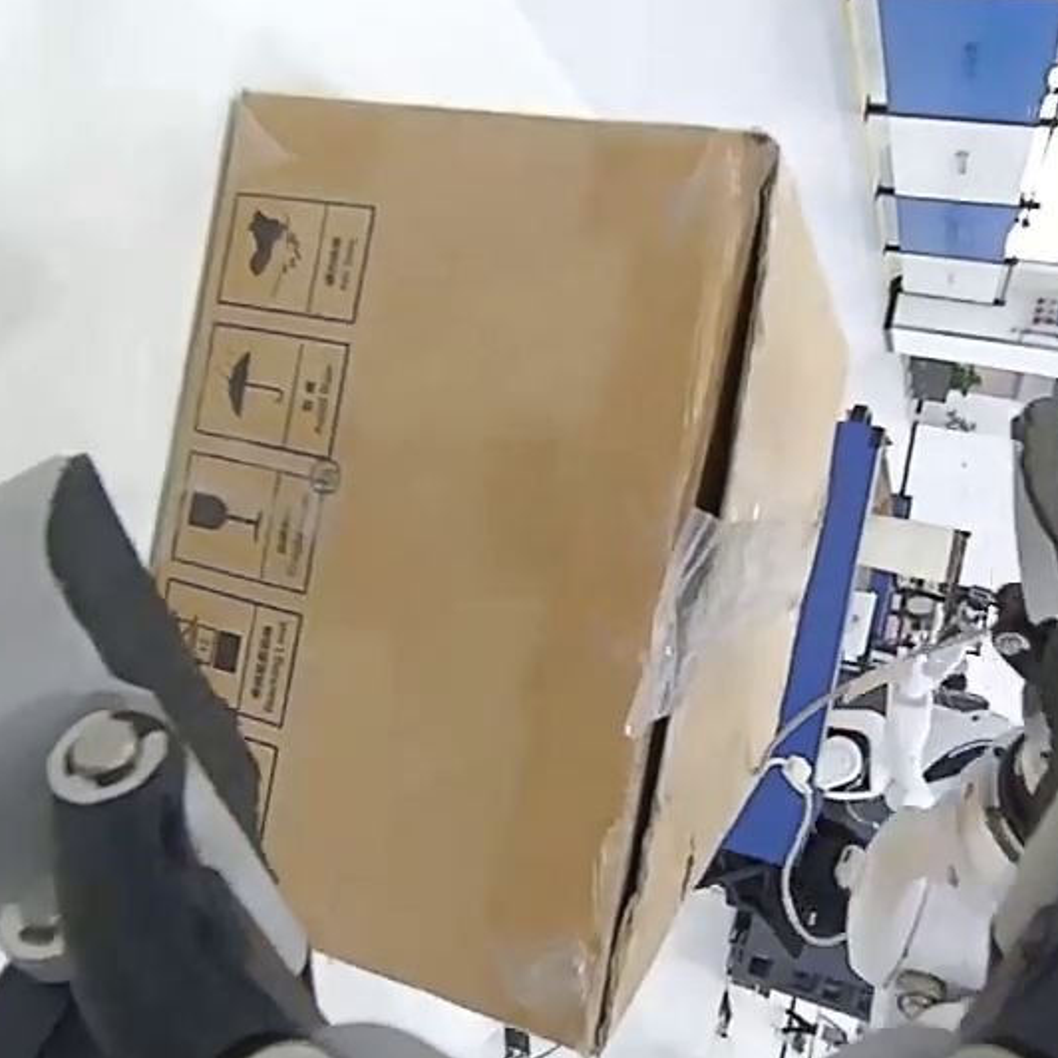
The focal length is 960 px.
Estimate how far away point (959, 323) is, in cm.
678.6
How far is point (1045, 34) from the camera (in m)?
4.22
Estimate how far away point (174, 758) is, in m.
0.08
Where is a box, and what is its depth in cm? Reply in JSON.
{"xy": [510, 402], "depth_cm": 25.5}
